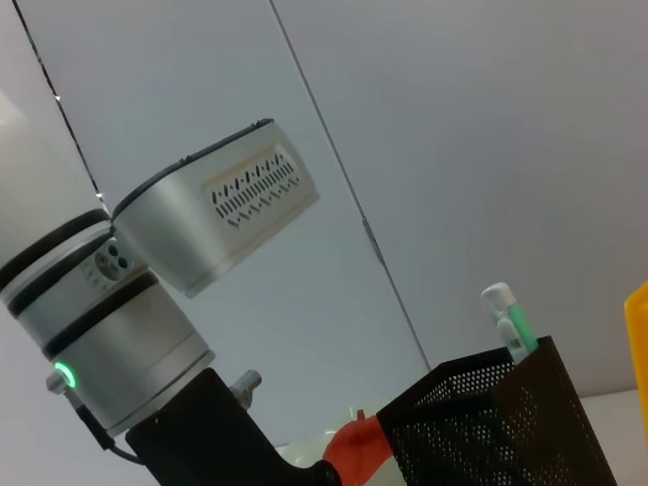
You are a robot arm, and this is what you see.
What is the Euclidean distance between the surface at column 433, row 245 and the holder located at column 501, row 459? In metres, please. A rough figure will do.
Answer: 0.36 meters.
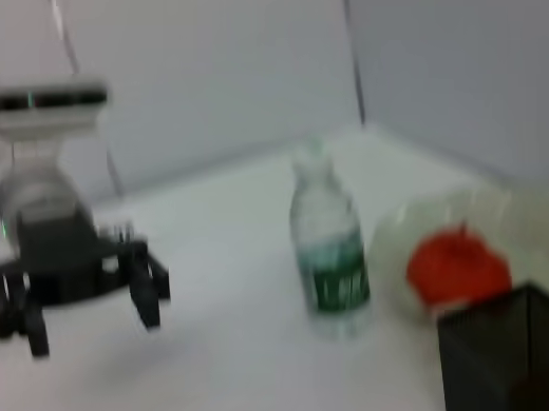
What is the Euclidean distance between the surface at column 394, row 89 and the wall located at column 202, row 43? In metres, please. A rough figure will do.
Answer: 0.28 meters.
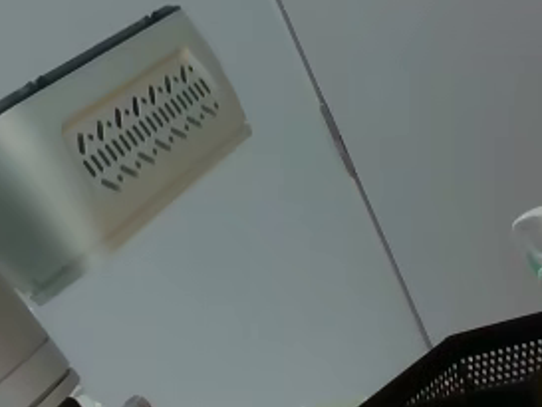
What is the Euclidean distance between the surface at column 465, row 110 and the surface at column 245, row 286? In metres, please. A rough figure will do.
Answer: 0.23 meters.
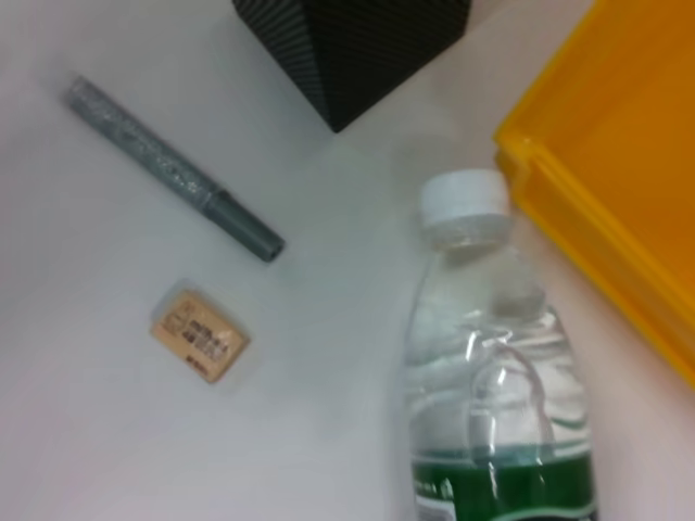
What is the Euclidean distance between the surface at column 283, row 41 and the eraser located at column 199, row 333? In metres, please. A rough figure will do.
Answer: 0.11 meters.
